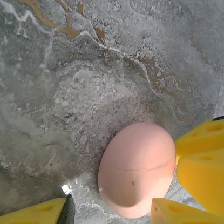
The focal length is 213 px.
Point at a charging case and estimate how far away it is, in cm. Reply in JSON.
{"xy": [136, 170], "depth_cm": 9.4}
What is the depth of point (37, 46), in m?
0.074
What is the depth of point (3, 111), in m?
0.070
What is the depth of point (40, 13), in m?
0.072
